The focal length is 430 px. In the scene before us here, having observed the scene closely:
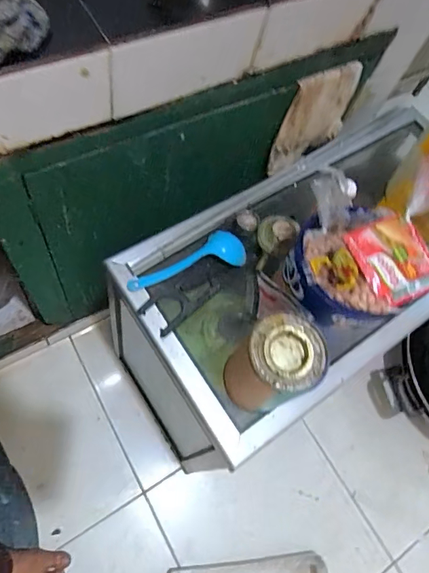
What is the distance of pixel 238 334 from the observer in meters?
0.694

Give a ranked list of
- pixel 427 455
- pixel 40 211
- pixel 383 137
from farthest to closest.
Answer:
pixel 427 455 → pixel 383 137 → pixel 40 211

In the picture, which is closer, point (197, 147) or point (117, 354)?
point (197, 147)

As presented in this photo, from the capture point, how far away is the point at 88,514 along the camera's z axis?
3.171ft

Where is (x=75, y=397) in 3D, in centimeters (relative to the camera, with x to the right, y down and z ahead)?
(-34.5, 27.1, 106.9)

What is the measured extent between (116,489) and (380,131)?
0.950 meters

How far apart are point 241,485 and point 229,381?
0.574 m

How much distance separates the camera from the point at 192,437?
1.003 m

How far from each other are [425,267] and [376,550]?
819mm

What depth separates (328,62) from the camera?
0.641 meters

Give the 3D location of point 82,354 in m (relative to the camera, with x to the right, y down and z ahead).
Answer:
(-0.338, 0.171, 1.098)

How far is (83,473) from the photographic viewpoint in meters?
1.009

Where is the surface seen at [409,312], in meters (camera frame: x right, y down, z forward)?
(0.300, 0.038, 0.678)

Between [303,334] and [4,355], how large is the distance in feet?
2.586

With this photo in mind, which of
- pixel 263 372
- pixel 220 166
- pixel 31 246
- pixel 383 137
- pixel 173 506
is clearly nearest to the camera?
pixel 263 372

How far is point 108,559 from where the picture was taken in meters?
0.935

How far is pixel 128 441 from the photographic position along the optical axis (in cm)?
105.2

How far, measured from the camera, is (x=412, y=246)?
494 mm

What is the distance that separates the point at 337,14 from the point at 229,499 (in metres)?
0.977

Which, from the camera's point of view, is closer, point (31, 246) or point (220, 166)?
point (31, 246)

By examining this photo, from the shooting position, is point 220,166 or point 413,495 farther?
point 413,495

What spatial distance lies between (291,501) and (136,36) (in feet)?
3.275

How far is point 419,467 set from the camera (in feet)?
3.704
